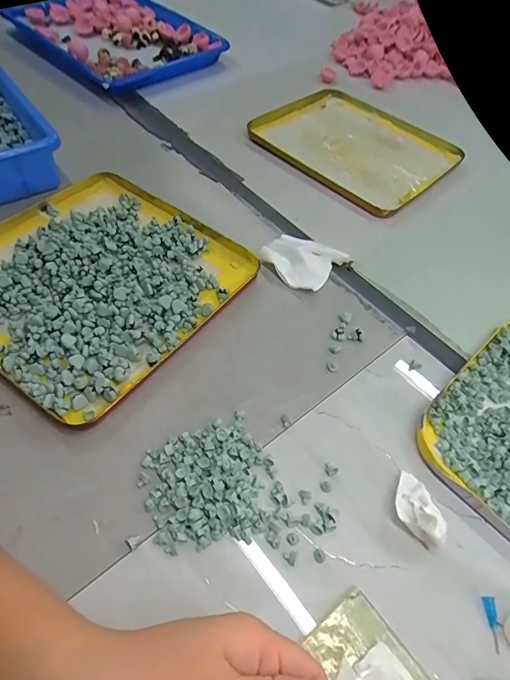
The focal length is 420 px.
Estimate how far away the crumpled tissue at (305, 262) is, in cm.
44.0
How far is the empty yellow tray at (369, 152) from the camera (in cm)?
56.7
